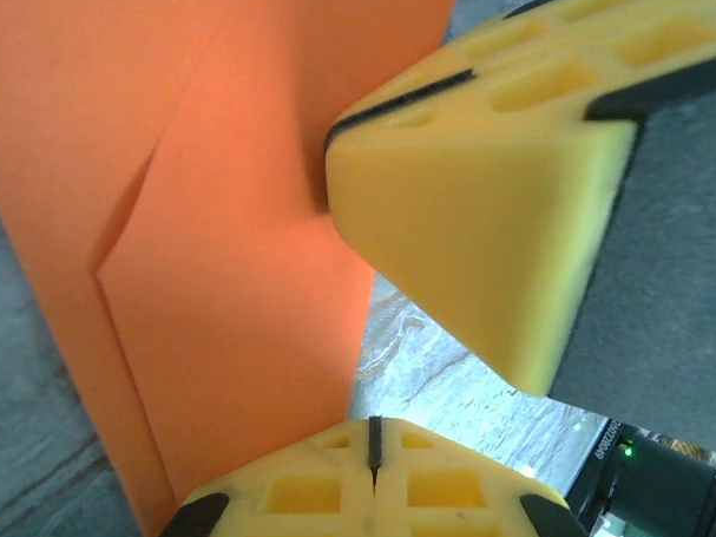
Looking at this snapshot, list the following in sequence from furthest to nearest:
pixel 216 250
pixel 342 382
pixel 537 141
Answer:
pixel 342 382 > pixel 216 250 > pixel 537 141

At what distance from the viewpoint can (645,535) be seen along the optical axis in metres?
0.311

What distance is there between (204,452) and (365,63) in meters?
0.063

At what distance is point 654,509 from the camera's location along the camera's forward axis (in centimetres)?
30.0

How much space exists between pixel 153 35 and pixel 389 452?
2.58 inches

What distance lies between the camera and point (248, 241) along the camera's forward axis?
64 mm

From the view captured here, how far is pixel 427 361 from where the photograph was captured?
0.364ft

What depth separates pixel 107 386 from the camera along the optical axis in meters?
0.056

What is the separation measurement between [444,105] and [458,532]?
0.052 metres

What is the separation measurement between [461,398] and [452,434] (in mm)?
12

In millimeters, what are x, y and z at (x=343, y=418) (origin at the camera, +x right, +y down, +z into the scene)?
(-3, 29, 91)

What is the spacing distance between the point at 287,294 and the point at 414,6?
1.98 inches

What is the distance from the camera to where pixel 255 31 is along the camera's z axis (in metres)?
0.057

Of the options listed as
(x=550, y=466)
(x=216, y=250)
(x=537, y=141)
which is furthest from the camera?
(x=550, y=466)

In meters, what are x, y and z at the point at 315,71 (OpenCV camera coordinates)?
(-0.006, -0.027, 0.064)

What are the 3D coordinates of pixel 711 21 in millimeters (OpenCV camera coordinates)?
(33, -23, 43)

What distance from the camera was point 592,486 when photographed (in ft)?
1.024

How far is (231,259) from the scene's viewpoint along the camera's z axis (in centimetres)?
6.3

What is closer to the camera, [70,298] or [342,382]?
[70,298]

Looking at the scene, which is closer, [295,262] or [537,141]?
[537,141]

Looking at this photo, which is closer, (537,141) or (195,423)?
(537,141)

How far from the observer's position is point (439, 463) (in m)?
0.070

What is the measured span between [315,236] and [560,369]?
4.0 centimetres
